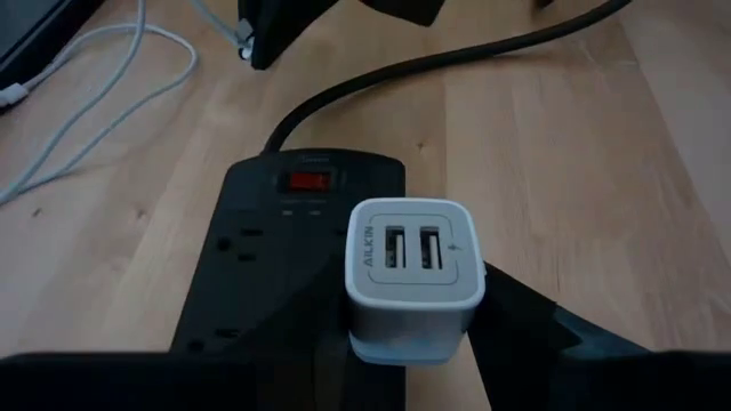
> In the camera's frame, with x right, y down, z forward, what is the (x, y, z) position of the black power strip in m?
(-0.044, 0.009, 0.172)
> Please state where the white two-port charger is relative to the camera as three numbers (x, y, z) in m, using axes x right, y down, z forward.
(0.010, 0.013, 0.084)
